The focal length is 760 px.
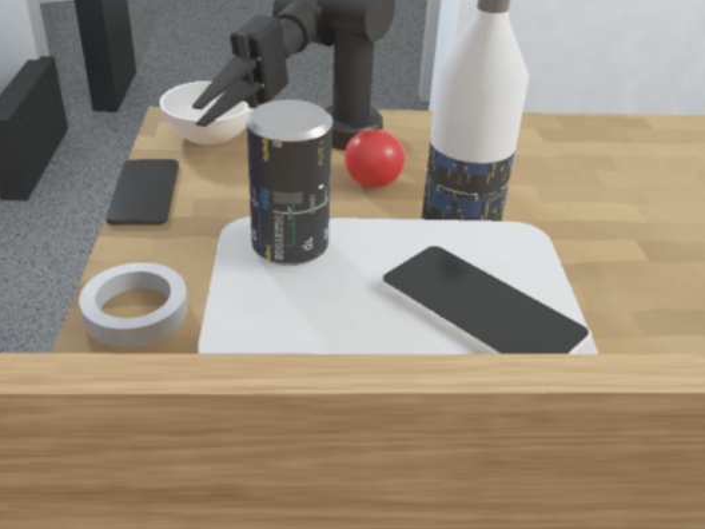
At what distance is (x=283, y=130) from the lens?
555mm

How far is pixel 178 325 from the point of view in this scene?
76.6cm

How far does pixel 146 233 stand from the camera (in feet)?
2.944

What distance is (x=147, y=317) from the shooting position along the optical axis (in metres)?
0.742

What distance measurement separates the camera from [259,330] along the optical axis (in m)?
0.560

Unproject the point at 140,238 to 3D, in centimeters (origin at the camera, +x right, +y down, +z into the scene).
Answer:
(-25.0, -3.1, 88.8)

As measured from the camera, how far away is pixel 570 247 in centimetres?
91.1

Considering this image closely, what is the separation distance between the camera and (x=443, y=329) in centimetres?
57.0

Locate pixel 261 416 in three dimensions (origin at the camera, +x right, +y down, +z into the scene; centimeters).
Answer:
(-3.3, 5.4, 27.1)

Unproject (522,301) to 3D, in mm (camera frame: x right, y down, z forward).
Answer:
(131, 28, 588)

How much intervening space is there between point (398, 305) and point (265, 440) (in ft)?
1.050

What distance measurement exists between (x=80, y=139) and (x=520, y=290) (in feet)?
7.900

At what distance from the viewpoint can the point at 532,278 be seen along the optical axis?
0.625 meters

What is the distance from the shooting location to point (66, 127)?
8.895ft

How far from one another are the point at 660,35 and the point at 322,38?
1.256m

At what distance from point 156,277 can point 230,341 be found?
280mm

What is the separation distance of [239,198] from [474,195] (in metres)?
0.333

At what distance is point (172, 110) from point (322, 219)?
1.880ft
